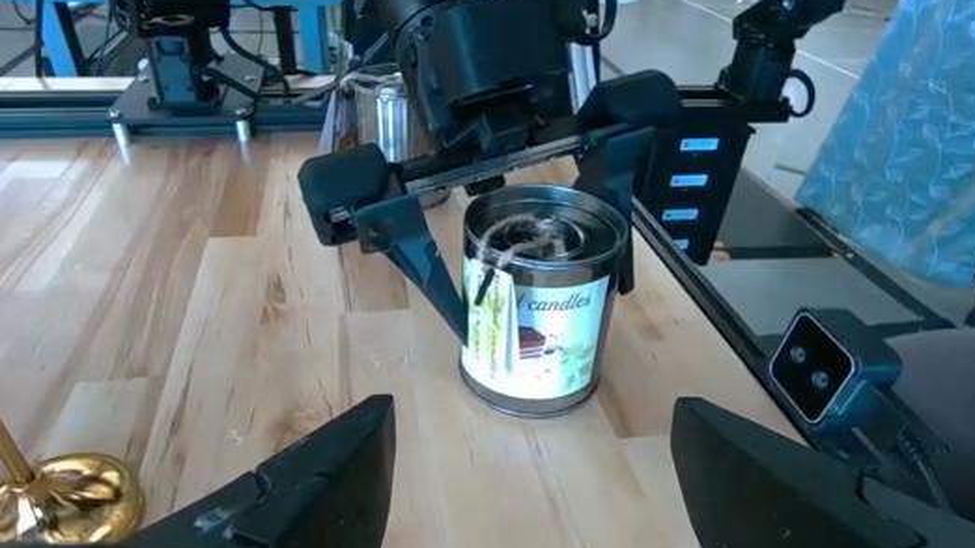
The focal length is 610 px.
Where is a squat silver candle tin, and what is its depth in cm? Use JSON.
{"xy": [533, 309], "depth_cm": 26.9}
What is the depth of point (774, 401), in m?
0.323
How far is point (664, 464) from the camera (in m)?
0.286
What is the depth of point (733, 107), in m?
0.668
